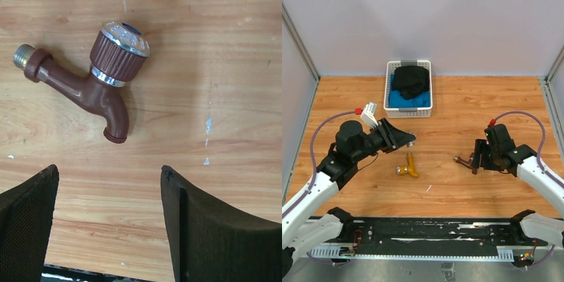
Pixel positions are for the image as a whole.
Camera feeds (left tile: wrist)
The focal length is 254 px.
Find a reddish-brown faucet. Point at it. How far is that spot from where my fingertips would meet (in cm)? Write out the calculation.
Where the fingertips would meet: pixel (110, 173), depth ~ 14.9 cm
Reddish-brown faucet: pixel (94, 88), depth ~ 18.6 cm
Ahead = object depth - fingertip depth = 18.6 - 14.9 = 3.7 cm
Right of the fingertips ~ -1.3 cm
Down from the fingertips ~ -5.7 cm
Straight-line distance = sqrt(ahead**2 + right**2 + down**2) = sqrt(3.7**2 + (-1.3)**2 + (-5.7)**2) = 6.9 cm
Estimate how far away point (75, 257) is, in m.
0.285
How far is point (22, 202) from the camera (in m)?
0.091
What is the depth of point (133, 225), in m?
0.253
